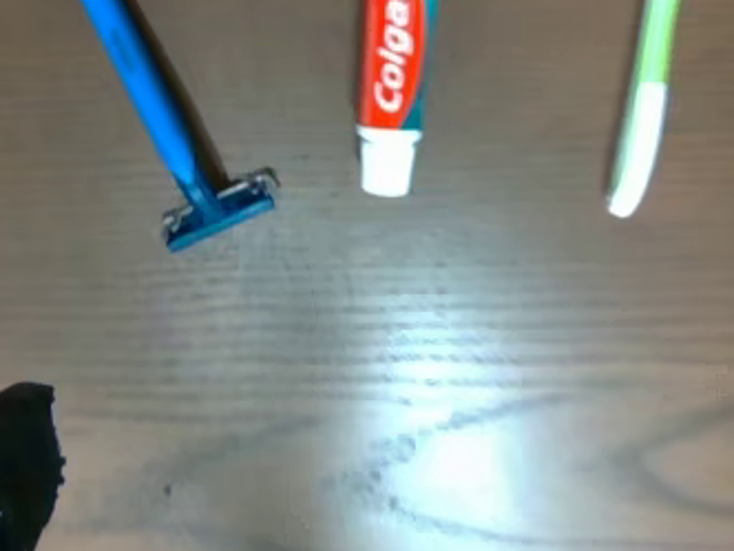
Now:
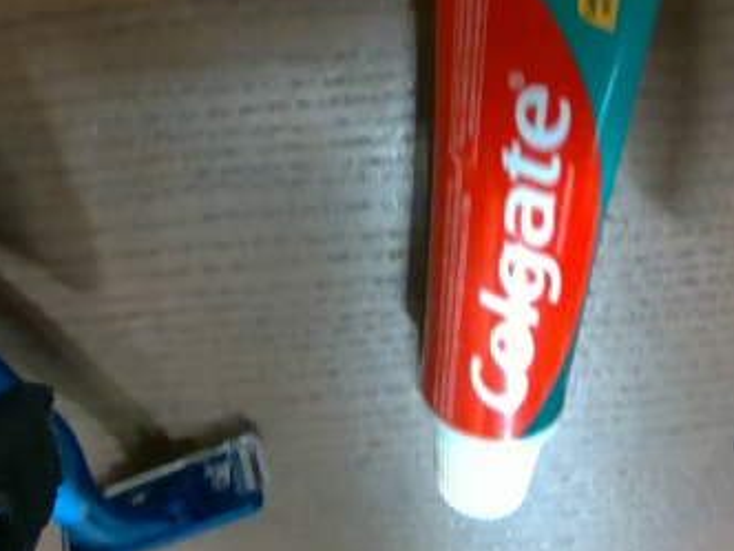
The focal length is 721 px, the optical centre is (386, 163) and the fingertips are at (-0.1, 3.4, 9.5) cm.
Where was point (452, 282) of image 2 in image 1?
[368, 50]
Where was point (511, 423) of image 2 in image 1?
[396, 118]
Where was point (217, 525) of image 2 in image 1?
[251, 212]
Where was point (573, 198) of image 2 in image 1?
[414, 6]
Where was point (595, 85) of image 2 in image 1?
out of view
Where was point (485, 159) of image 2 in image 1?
out of view
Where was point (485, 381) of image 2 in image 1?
[382, 96]
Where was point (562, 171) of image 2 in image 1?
out of view
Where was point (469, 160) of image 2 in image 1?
out of view
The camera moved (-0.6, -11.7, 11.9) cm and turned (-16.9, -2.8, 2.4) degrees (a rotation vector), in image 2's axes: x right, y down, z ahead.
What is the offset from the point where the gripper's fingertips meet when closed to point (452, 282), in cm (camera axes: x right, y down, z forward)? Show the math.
In image 1: (368, 50)
Lens distortion: small
Corrected for the turn = (368, 50) rotated by (16.9, 2.8, -2.4) degrees = (394, -185)
Parallax in y = -185 − 282 = -467 px
Pixels from centre = -185 − 163 = -348 px
Depth = (focal length × move down − pixels from centre × move ahead) ÷ parallax = (721 × (-11.7) − (-348) × 11.9) ÷ (-467) = (-8435.7 − (-4141.2)) ÷ (-467) = -4294.5 ÷ (-467) = 9.2 cm
Right of the camera = (x − centre x) × depth ÷ focal length = (452 − 386) × 9.2 ÷ 721 = 0.8 cm
Down from the camera = (y − centre y) × depth ÷ focal length = (282 − 163) × 9.2 ÷ 721 = 1.5 cm
Offset = (right, down, depth) − fingertips = (0.8, 1.5, 9.2) − (-0.1, 3.4, 9.5) = (0.9, -1.9, -0.3) cm
Is that point where the fingertips would close? no
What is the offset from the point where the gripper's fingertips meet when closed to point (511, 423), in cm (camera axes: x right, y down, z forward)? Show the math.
In image 1: (396, 118)
Lens distortion: small
Corrected for the turn = (396, 118) rotated by (16.9, 2.8, -2.4) degrees = (427, -108)
Parallax in y = -108 − 423 = -531 px
Pixels from centre = -108 − 163 = -271 px
Depth = (focal length × move down − pixels from centre × move ahead) ÷ parallax = (721 × (-11.7) − (-271) × 11.9) ÷ (-531) = (-8435.7 − (-3224.9)) ÷ (-531) = -5210.8 ÷ (-531) = 9.8 cm
Right of the camera = (x − centre x) × depth ÷ focal length = (511 − 386) × 9.8 ÷ 721 = 1.7 cm
Down from the camera = (y − centre y) × depth ÷ focal length = (423 − 163) × 9.8 ÷ 721 = 3.5 cm
Offset = (right, down, depth) − fingertips = (1.7, 3.5, 9.8) − (-0.1, 3.4, 9.5) = (1.8, 0.1, 0.3) cm
Is that point where the fingertips would close? yes
